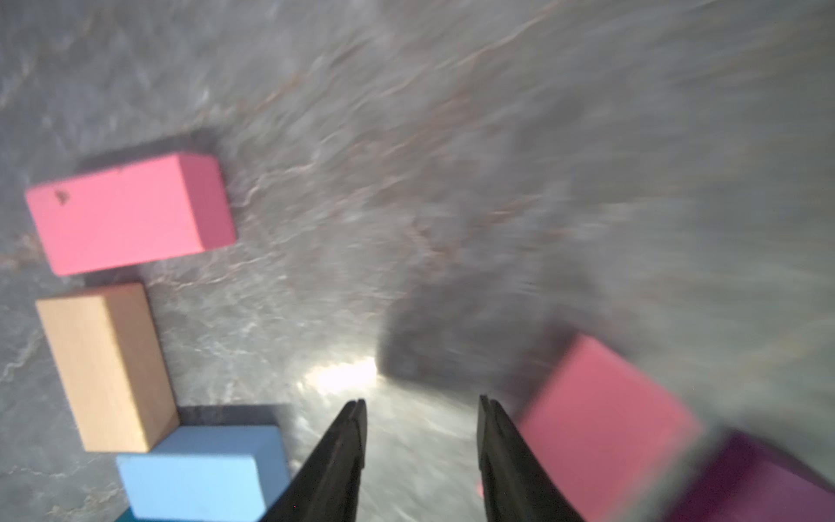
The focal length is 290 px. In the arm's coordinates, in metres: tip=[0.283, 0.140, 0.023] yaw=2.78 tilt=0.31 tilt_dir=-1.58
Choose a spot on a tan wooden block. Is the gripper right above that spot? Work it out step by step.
Tan wooden block: at (100, 330)
Spot straight below the gripper: (423, 397)
Gap right in the picture ~ -0.113 m
Gap up in the picture ~ 0.024 m
Picture right, in the arm's axes = (cos(yaw), sin(yaw)) = (cos(2.78), sin(2.78)) = (-0.935, 0.354)
Picture up, in the arm's axes = (-sin(yaw), cos(yaw)) = (-0.354, -0.935)
Move = gap right * picture right + gap up * picture up = -0.113 * (-0.935, 0.354) + 0.024 * (-0.354, -0.935) = (0.097, -0.062) m
Goal = tip + move = (0.283, 0.140) + (0.097, -0.062) = (0.380, 0.078) m
Length of the move = sqrt(0.097**2 + (-0.062)**2) = 0.115 m
Lined up (within 0.02 m)? 0.115 >= 0.02, so no
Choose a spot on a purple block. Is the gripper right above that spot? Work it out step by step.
Purple block: at (755, 484)
Spot straight below the gripper: (423, 397)
Gap right in the picture ~ 0.099 m
Gap up in the picture ~ -0.010 m
Picture right, in the arm's axes = (cos(yaw), sin(yaw)) = (cos(2.78), sin(2.78)) = (-0.935, 0.354)
Picture up, in the arm's axes = (-sin(yaw), cos(yaw)) = (-0.354, -0.935)
Move = gap right * picture right + gap up * picture up = 0.099 * (-0.935, 0.354) + (-0.010) * (-0.354, -0.935) = (-0.089, 0.044) m
Goal = tip + move = (0.283, 0.140) + (-0.089, 0.044) = (0.194, 0.184) m
Length of the move = sqrt((-0.089)**2 + 0.044**2) = 0.099 m
Lined up (within 0.02 m)? 0.099 >= 0.02, so no
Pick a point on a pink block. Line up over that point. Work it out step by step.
Pink block: at (146, 211)
Spot straight below the gripper: (423, 397)
Gap right in the picture ~ -0.084 m
Gap up in the picture ~ 0.062 m
Picture right, in the arm's axes = (cos(yaw), sin(yaw)) = (cos(2.78), sin(2.78)) = (-0.935, 0.354)
Picture up, in the arm's axes = (-sin(yaw), cos(yaw)) = (-0.354, -0.935)
Move = gap right * picture right + gap up * picture up = -0.084 * (-0.935, 0.354) + 0.062 * (-0.354, -0.935) = (0.057, -0.088) m
Goal = tip + move = (0.283, 0.140) + (0.057, -0.088) = (0.340, 0.052) m
Length of the move = sqrt(0.057**2 + (-0.088)**2) = 0.105 m
Lined up to begin with (within 0.02 m)? 0.105 >= 0.02, so no
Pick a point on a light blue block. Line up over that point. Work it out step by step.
Light blue block: at (212, 475)
Spot straight below the gripper: (423, 397)
Gap right in the picture ~ -0.076 m
Gap up in the picture ~ -0.027 m
Picture right, in the arm's axes = (cos(yaw), sin(yaw)) = (cos(2.78), sin(2.78)) = (-0.935, 0.354)
Picture up, in the arm's axes = (-sin(yaw), cos(yaw)) = (-0.354, -0.935)
Move = gap right * picture right + gap up * picture up = -0.076 * (-0.935, 0.354) + (-0.027) * (-0.354, -0.935) = (0.081, -0.002) m
Goal = tip + move = (0.283, 0.140) + (0.081, -0.002) = (0.364, 0.138) m
Length of the move = sqrt(0.081**2 + (-0.002)**2) = 0.081 m
Lined up to begin with (within 0.02 m)? 0.081 >= 0.02, so no
